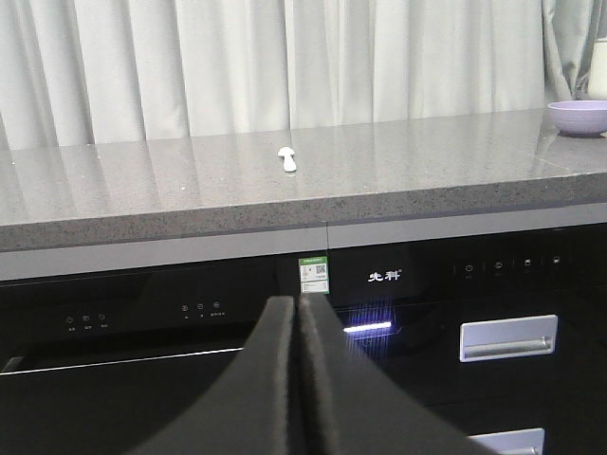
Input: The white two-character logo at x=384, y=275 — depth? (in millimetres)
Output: About 751 mm.
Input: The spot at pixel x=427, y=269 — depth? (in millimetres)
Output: About 752 mm.
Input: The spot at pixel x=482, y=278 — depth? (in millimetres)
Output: About 762 mm.
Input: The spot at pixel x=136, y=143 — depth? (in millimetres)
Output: About 1241 mm.
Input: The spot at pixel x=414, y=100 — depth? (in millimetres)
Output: About 1299 mm.
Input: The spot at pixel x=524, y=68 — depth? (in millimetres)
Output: About 1280 mm.
